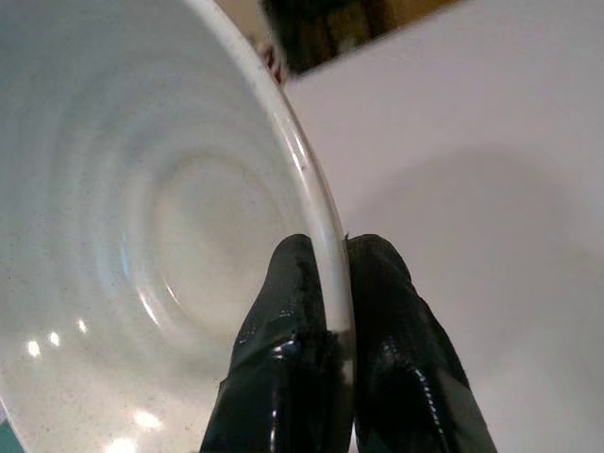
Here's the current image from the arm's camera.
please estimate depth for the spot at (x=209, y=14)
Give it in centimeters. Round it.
roughly 6 centimeters

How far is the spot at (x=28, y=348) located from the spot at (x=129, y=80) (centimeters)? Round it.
roughly 12 centimeters

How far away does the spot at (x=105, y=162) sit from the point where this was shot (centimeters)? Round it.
roughly 14 centimeters

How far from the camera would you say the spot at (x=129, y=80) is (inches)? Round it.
roughly 5 inches

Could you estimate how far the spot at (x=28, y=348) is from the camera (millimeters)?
roughly 152 millimeters

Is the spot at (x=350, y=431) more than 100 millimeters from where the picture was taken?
no

